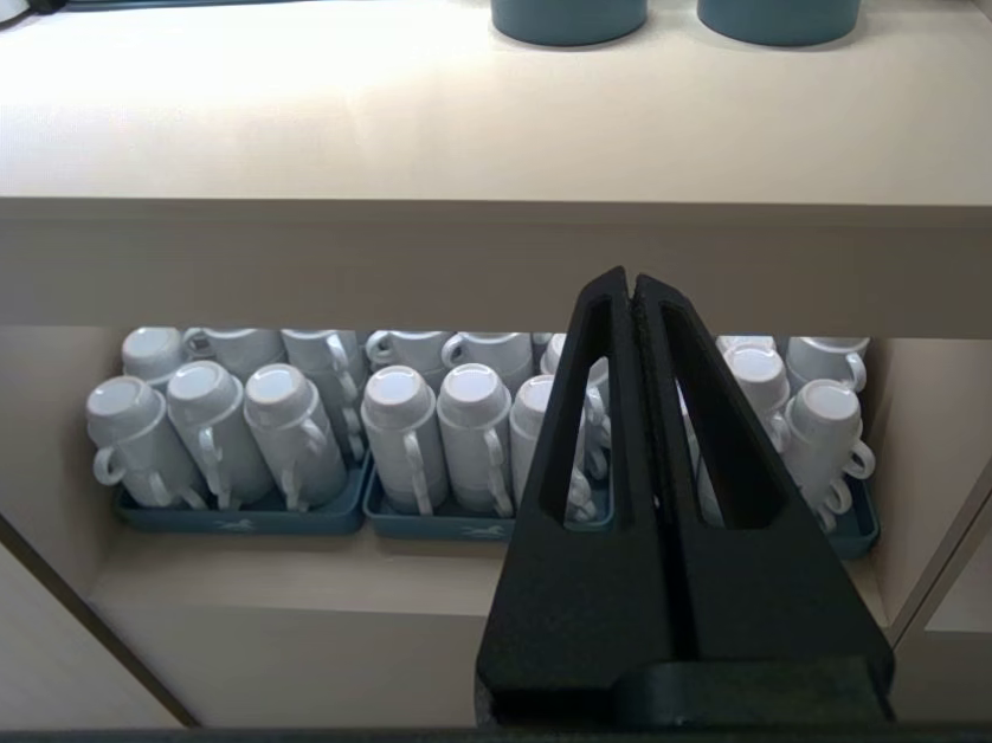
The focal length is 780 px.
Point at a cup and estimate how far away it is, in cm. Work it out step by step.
Position in the image: (145, 462)
Edge pixels: (103, 382), (163, 507)
Size in pixels = √((163 − 103)² + (507 − 382)²) = 139 px
Real size ≈ 14.4 cm
Distance = focal length × real size ÷ size in pixels = 780 × 14.4 ÷ 139 = 80.8 cm
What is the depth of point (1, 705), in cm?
95.7
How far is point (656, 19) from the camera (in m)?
0.591
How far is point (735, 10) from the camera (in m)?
0.547
